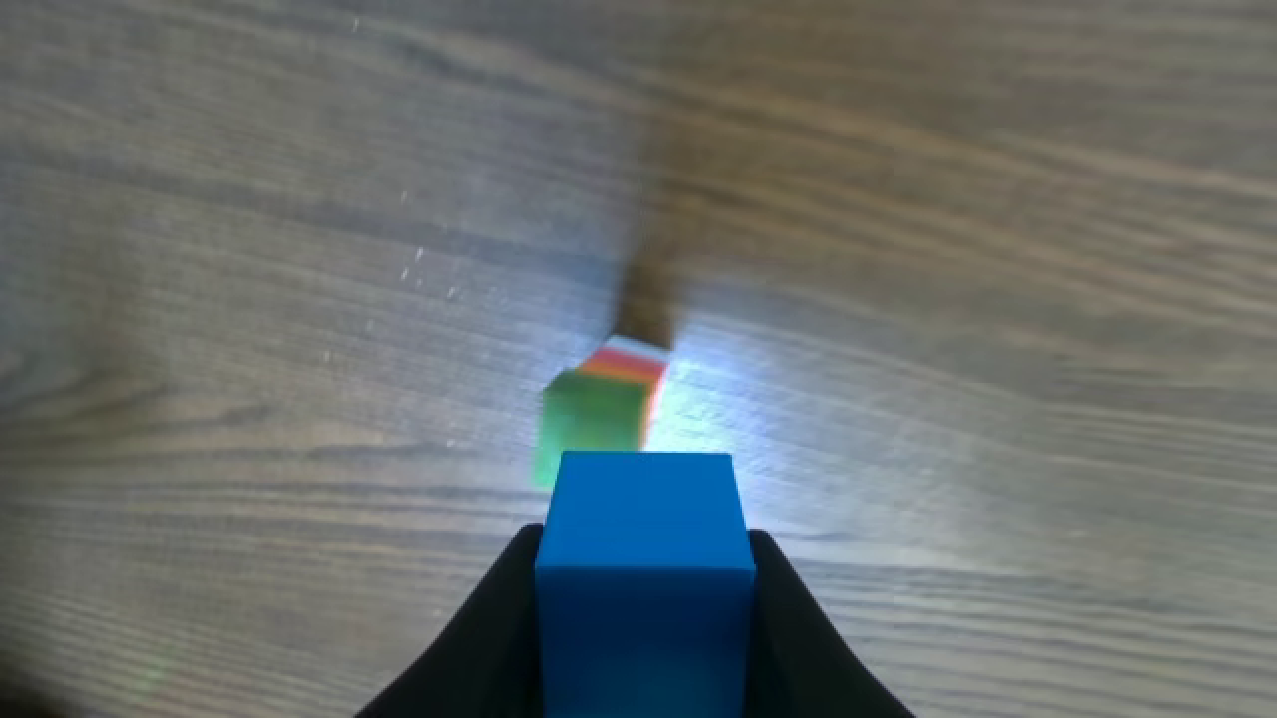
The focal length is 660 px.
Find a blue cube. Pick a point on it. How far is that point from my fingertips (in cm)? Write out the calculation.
Where the fingertips would meet: at (637, 566), depth ≈ 9.9 cm
Blue cube: at (645, 559), depth ≈ 7.8 cm
Forward = object depth - fingertip depth = 7.8 - 9.9 = -2.1 cm
Right of the fingertips ≈ 0.1 cm
Down from the fingertips ≈ -0.7 cm
Distance = sqrt(forward^2 + right^2 + down^2) = sqrt((-2.1)^2 + 0.1^2 + (-0.7)^2) = 2.2 cm
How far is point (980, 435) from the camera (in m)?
0.258
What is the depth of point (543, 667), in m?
0.078
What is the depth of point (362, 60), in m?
0.254
